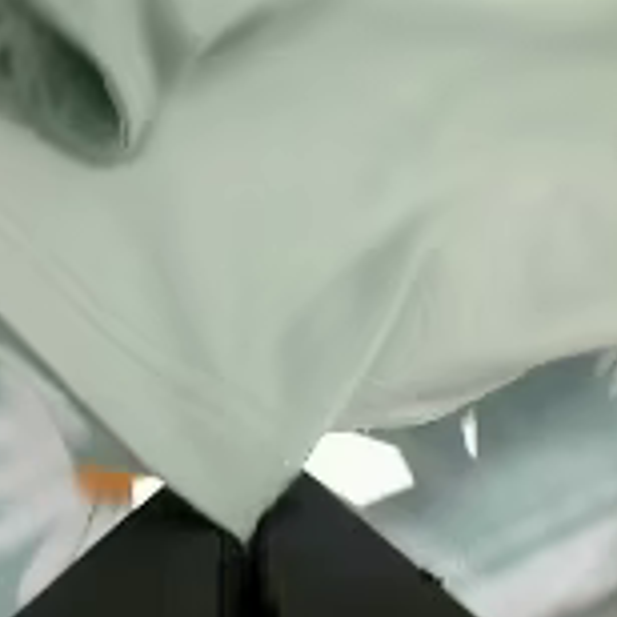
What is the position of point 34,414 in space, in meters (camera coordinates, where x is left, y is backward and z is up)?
(0.092, -0.317, -0.036)

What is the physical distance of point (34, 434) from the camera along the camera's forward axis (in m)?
0.320

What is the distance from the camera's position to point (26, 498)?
1.070 ft

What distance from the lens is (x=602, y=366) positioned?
50.7cm

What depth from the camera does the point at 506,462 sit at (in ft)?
1.579

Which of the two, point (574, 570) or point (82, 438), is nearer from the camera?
point (82, 438)

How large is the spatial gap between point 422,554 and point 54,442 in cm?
21.0

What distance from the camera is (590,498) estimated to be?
53.4 centimetres

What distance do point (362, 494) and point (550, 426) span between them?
12.2cm

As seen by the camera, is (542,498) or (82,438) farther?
(542,498)

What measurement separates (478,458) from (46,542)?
0.716 ft

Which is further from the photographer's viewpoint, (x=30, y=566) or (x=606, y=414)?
(x=606, y=414)

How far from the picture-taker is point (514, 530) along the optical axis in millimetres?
500

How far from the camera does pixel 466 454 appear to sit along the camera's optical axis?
0.460 m

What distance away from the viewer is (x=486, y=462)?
0.471 m

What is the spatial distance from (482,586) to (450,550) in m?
0.039

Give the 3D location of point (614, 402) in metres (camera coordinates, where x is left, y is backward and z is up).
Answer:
(-0.164, -0.523, -0.050)

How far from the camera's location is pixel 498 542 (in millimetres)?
495

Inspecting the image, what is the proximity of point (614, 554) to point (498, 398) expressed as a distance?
0.541 ft

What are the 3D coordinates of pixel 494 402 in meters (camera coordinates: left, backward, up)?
(-0.088, -0.462, -0.045)

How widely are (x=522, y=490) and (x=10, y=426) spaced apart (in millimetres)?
281
